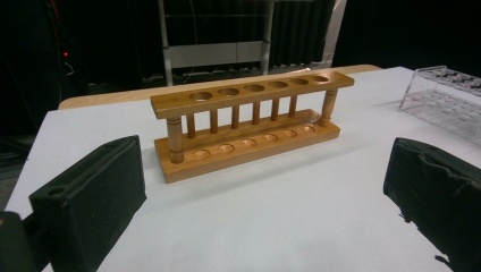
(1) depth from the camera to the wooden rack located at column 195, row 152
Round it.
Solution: It's 0.28 meters away.
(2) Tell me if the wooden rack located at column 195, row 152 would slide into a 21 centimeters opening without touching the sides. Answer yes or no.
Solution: Yes.
